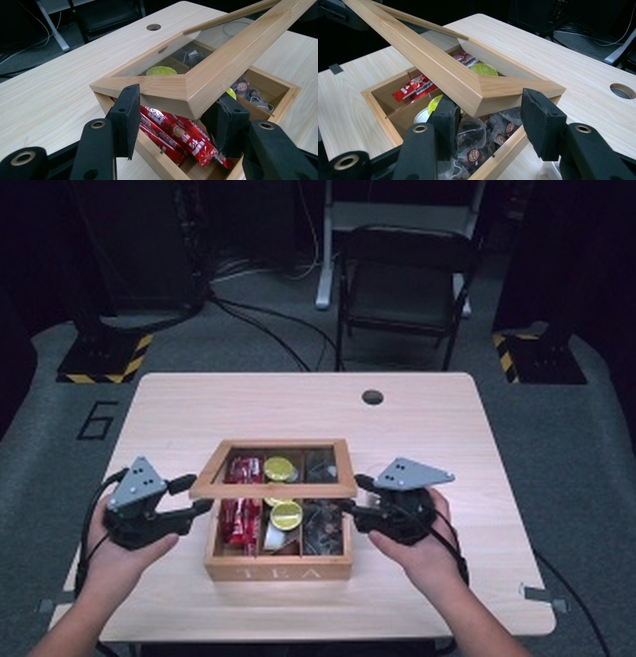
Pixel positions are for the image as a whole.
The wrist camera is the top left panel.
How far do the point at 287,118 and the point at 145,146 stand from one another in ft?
0.88

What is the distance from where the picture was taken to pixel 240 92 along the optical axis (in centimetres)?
28.0

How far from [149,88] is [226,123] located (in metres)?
0.06

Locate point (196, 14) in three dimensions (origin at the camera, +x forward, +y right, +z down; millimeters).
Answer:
(597, 139, -278)

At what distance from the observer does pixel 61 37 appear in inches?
68.57

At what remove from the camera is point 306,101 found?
1.030 feet

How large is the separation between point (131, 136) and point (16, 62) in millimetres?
2021

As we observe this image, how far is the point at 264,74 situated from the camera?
10.51 inches

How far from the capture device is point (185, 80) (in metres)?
0.10

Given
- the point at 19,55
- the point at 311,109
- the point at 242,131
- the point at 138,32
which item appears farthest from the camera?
the point at 19,55

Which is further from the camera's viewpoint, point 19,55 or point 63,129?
point 19,55

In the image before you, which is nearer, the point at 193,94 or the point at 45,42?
the point at 193,94

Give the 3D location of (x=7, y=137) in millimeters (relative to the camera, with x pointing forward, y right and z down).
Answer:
(299, -280, 88)

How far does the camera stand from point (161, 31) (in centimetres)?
53.1

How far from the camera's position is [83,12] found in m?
1.19

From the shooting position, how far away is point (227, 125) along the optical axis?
0.241 ft

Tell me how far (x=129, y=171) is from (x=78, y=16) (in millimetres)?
1097

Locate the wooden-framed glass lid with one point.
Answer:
(209,70)
